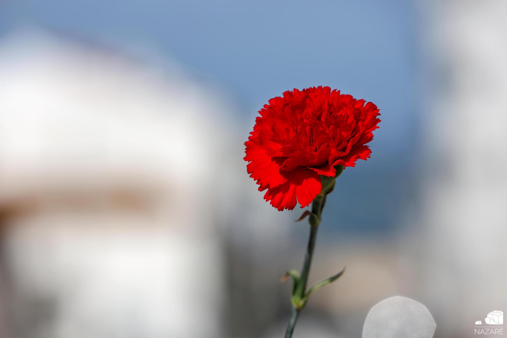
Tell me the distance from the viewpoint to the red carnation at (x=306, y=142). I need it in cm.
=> That's 21.4 centimeters.
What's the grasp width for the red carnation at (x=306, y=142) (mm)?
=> My estimate is 65 millimeters.
